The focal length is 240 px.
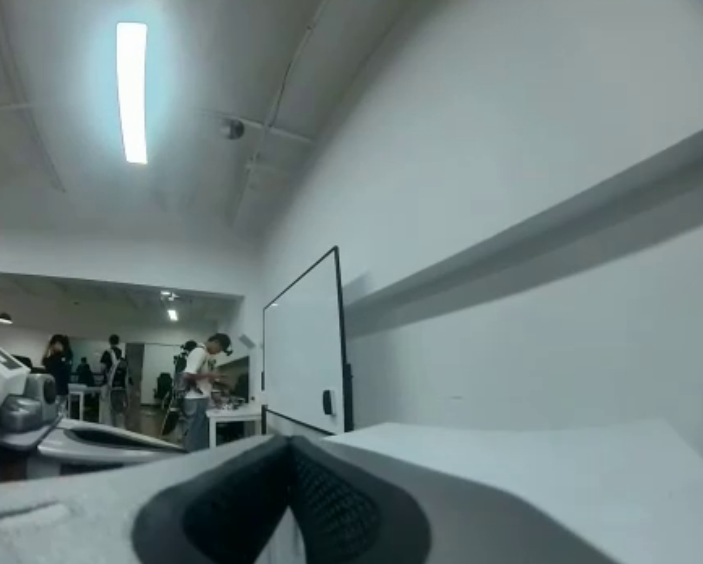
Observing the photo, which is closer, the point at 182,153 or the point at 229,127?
the point at 229,127

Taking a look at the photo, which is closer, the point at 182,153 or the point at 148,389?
the point at 182,153

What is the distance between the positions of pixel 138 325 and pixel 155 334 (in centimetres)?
38.3

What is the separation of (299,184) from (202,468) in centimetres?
253.9

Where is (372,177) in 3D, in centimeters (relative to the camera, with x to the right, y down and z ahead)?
(13.4, -59.5, 140.7)

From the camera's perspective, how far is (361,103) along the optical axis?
5.241 feet

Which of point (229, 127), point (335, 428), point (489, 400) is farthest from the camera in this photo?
point (229, 127)

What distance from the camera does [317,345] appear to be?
1.274 metres

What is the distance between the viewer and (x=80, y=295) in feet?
10.016

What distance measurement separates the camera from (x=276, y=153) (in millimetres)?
2273

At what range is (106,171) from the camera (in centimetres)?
194.5

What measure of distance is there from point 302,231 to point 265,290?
107.3cm

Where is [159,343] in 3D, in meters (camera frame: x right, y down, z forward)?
(-3.816, 1.192, 3.865)

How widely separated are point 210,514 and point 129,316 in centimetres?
561.6

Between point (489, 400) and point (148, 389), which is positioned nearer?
point (489, 400)

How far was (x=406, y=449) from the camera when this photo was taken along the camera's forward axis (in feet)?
0.916

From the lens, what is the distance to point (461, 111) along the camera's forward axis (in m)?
0.943

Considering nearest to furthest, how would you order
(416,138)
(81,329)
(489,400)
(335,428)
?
(489,400)
(335,428)
(416,138)
(81,329)

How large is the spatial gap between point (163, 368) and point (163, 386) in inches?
14.78

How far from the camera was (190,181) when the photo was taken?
2448 millimetres

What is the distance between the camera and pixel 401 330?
1269 mm

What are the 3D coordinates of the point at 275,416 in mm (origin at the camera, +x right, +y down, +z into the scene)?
(-784, 1470, 2329)

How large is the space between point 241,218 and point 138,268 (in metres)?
1.502
